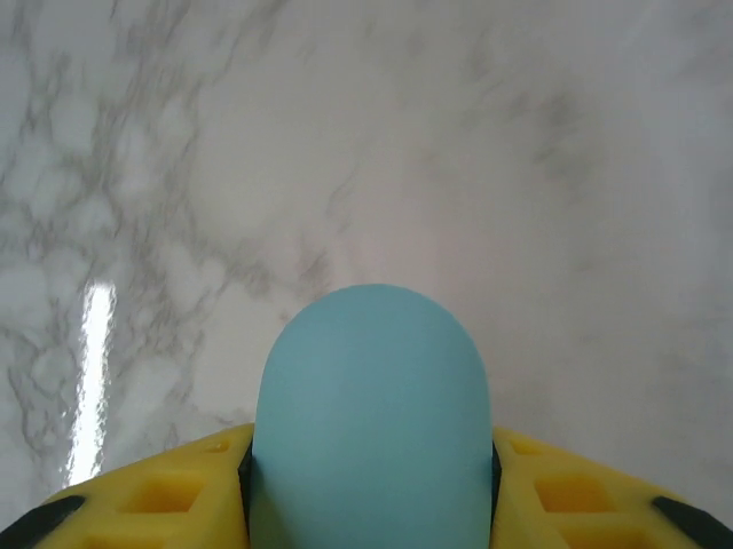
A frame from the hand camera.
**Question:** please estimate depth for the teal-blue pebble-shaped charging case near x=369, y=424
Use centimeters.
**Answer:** approximately 7.3 centimetres

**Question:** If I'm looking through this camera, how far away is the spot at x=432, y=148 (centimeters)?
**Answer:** approximately 24.4 centimetres

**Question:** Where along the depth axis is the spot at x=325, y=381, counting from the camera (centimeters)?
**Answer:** approximately 7.5 centimetres

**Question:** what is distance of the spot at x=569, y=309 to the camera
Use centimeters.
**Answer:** approximately 22.0 centimetres

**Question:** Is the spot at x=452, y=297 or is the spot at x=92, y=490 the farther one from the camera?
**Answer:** the spot at x=452, y=297

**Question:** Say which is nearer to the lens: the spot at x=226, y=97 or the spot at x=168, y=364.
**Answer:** the spot at x=168, y=364

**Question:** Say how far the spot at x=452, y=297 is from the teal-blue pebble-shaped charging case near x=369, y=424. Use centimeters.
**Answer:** approximately 14.9 centimetres

